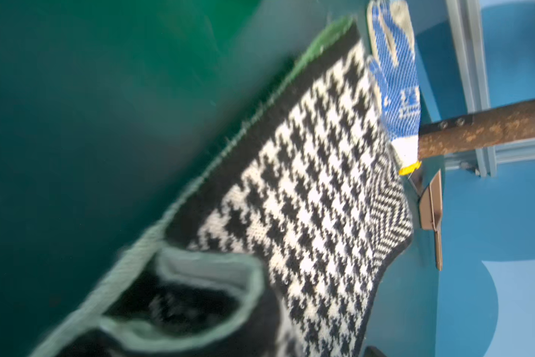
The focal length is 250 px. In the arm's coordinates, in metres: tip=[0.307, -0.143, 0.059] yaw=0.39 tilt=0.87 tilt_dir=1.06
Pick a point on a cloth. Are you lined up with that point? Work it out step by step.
Cloth: at (298, 199)
Spot straight below the gripper: (172, 311)
Offset right in the picture ~ 0.086 m
Offset up in the picture ~ 0.057 m
Picture right, in the arm's axes = (cos(yaw), sin(yaw)) = (cos(0.39), sin(0.39)) = (0.925, 0.380)
Picture up, in the arm's axes = (-sin(yaw), cos(yaw)) = (-0.380, 0.925)
Move = offset right * picture right + offset up * picture up = 0.086 * (0.925, 0.380) + 0.057 * (-0.380, 0.925) = (0.058, 0.085) m
New position = tip + move = (0.307, -0.143) + (0.058, 0.085) = (0.365, -0.058) m
Distance to move = sqrt(0.058**2 + 0.085**2) = 0.103 m
Lined up (within 0.02 m)? 0.103 >= 0.02, so no
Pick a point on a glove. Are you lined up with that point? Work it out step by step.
Glove: at (392, 63)
Spot straight below the gripper: (172, 311)
Offset right in the picture ~ 0.295 m
Offset up in the picture ~ 0.227 m
Picture right, in the arm's axes = (cos(yaw), sin(yaw)) = (cos(0.39), sin(0.39)) = (0.925, 0.380)
Picture up, in the arm's axes = (-sin(yaw), cos(yaw)) = (-0.380, 0.925)
Move = offset right * picture right + offset up * picture up = 0.295 * (0.925, 0.380) + 0.227 * (-0.380, 0.925) = (0.187, 0.322) m
New position = tip + move = (0.307, -0.143) + (0.187, 0.322) = (0.494, 0.179) m
Distance to move = sqrt(0.187**2 + 0.322**2) = 0.372 m
Lined up (within 0.02 m)? 0.372 >= 0.02, so no
